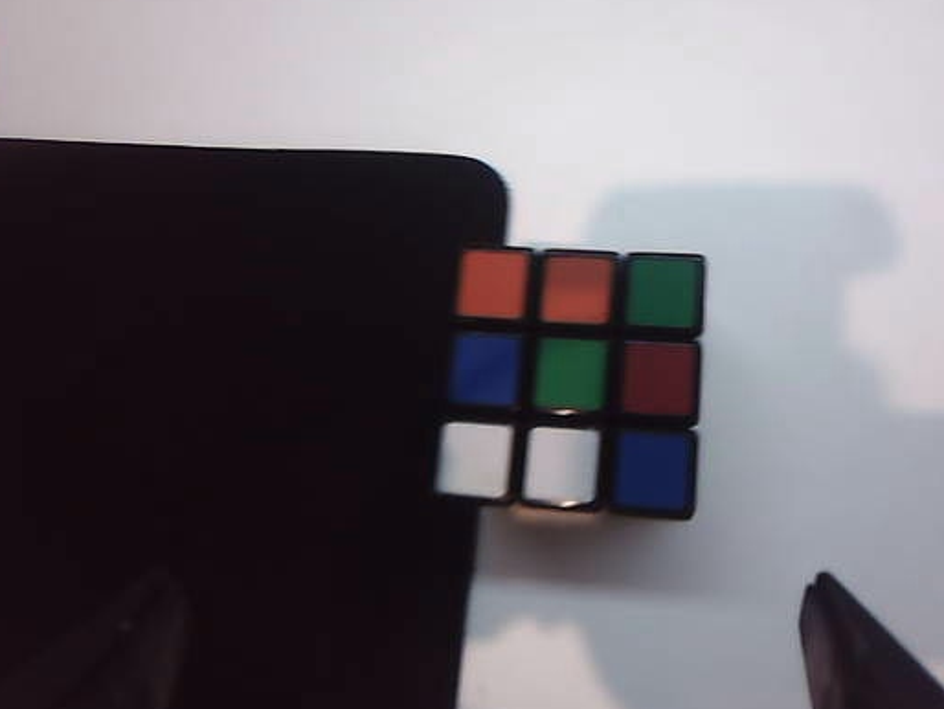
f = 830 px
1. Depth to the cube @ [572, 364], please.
18.7 centimetres
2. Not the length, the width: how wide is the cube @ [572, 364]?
1.6 centimetres
